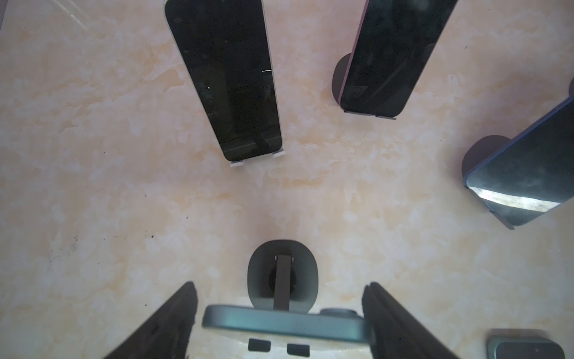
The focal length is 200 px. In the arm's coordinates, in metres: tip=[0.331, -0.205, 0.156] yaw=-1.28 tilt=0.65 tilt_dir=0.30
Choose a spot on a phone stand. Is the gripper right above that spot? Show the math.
Phone stand: pixel (282, 273)
Going straight down, the gripper lands at: (277, 296)
Error right in the image ≈ 0.005 m
Error up in the image ≈ -0.019 m, after correcting for the viewing angle (in raw pixels, the point is above the landing spot)
Image right, in the arm's axes = (cos(yaw), sin(yaw)) = (cos(-1.28), sin(-1.28)) = (0.287, -0.958)
Image up, in the arm's axes = (-sin(yaw), cos(yaw)) = (0.958, 0.287)
Move = error right × image right + error up × image up = 0.005 × (0.287, -0.958) + (-0.019) × (0.958, 0.287) = (-0.017, -0.010) m
Target = tip + move = (0.331, -0.205) + (-0.017, -0.010) = (0.314, -0.215) m
Length of the move = √((-0.017)² + (-0.010)²) = 0.01972 m
Lined up (within 0.02 m)? 0.01972 < 0.02, so yes
